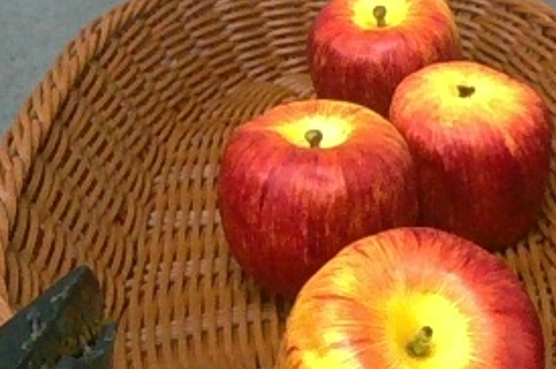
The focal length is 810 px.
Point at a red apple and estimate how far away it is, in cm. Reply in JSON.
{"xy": [317, 173], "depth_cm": 26.0}
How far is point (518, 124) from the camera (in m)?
0.301
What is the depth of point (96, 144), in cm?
33.0
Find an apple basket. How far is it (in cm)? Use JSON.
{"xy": [100, 177], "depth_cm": 32.3}
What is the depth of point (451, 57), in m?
0.360
